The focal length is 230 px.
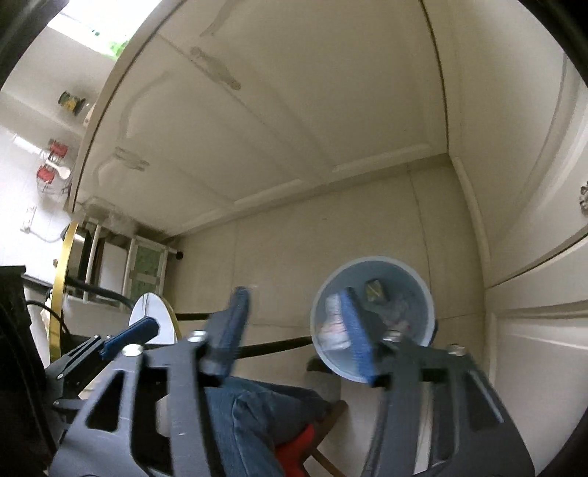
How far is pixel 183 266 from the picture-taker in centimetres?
117.5

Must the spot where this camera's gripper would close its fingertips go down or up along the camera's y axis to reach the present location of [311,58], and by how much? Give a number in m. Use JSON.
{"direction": "up", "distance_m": 0.364}

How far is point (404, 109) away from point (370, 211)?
0.349 meters

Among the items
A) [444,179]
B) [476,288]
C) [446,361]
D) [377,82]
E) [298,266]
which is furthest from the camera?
[298,266]

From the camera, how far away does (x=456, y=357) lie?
0.201ft

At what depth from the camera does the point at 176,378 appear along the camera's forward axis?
54mm

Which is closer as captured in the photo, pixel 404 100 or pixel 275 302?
pixel 404 100

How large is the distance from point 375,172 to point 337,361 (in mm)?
549

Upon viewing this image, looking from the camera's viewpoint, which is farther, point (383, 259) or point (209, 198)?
point (209, 198)

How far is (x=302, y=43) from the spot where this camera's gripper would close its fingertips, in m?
0.408

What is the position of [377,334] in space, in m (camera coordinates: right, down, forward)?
(0.035, 0.040, 0.081)

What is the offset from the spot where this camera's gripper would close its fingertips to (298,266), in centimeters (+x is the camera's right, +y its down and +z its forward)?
(2.6, 6.5, 64.9)

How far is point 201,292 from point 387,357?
1.094 meters

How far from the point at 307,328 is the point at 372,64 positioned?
744 mm

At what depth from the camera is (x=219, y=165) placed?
0.633m

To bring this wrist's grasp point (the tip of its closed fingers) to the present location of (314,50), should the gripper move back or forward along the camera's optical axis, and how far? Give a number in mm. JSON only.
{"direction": "forward", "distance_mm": 171}

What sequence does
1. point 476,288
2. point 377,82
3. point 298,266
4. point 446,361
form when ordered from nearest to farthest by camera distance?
point 446,361
point 377,82
point 476,288
point 298,266

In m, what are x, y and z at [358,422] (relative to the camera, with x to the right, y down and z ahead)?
(0.209, 0.571, 0.495)

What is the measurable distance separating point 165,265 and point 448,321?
135.5cm

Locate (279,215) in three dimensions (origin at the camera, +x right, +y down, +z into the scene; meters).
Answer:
(-0.045, -0.087, 0.883)

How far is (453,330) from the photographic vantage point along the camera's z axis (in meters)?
0.456

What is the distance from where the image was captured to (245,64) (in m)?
0.327

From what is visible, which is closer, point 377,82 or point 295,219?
point 377,82

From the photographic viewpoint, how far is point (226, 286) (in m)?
0.944

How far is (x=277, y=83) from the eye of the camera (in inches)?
14.79

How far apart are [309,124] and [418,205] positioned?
0.403 m

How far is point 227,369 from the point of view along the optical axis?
6.6 centimetres
